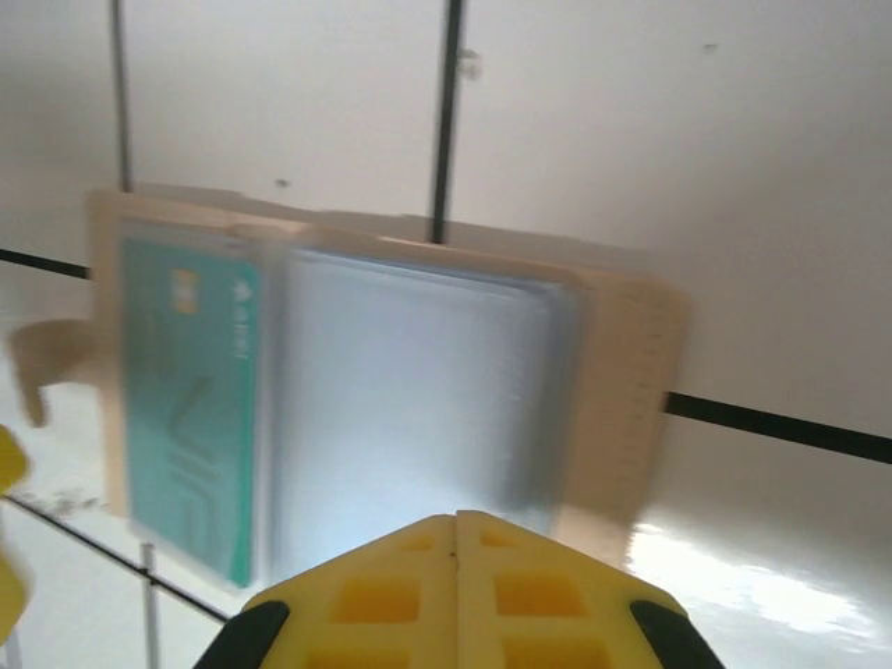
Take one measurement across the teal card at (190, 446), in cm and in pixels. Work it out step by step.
Actual size ≈ 8.7 cm
Opposite edges: (190, 248), (190, 555)
Size in pixels = 555 - 248 = 307 px
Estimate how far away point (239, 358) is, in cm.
13.4
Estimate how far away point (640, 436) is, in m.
0.100
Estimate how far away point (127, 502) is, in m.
0.172
